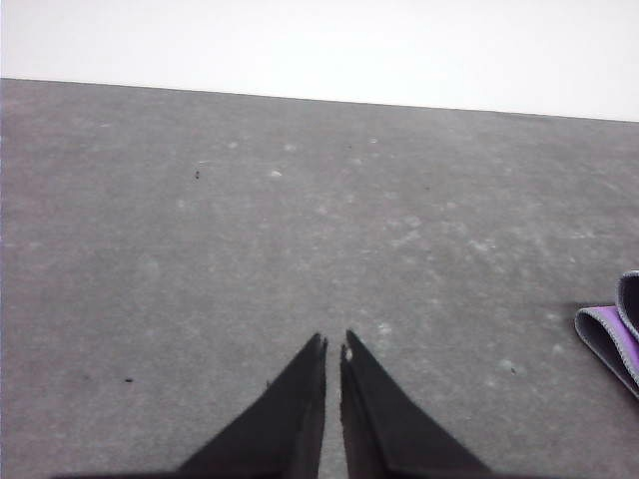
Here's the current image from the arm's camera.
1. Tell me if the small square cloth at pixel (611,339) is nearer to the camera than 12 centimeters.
no
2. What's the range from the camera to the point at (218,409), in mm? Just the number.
235
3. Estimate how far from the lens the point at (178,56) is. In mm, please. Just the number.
654
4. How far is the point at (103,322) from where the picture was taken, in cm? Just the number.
27.7
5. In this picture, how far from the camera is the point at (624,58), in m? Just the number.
0.733
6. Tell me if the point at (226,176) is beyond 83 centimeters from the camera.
no
